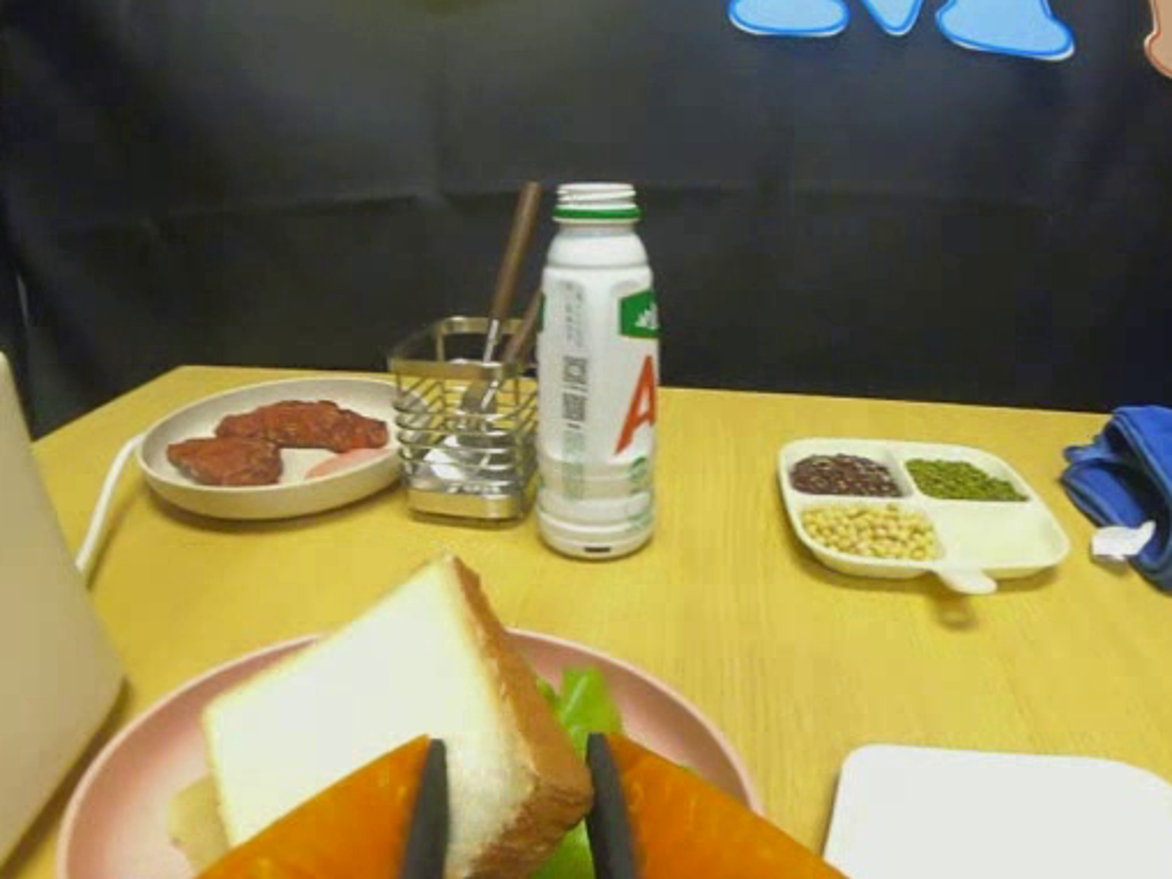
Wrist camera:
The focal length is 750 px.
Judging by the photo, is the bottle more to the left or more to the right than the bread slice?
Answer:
right
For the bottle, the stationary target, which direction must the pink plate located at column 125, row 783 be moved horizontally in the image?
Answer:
right
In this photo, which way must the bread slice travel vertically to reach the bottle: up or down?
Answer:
up
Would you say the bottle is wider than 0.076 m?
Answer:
no
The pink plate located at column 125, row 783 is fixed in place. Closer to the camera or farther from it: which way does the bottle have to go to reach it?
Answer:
closer
